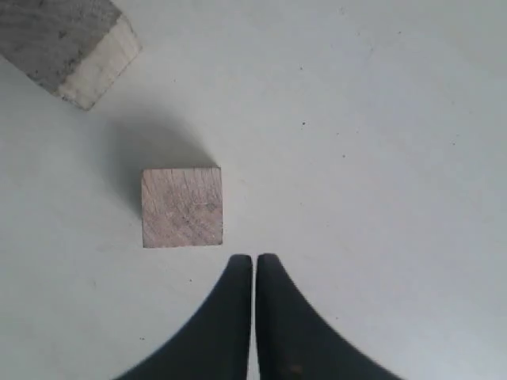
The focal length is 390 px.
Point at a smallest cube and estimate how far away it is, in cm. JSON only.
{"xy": [183, 206], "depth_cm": 18.5}
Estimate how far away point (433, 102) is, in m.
0.244
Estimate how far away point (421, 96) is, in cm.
24.3
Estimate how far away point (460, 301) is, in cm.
25.0
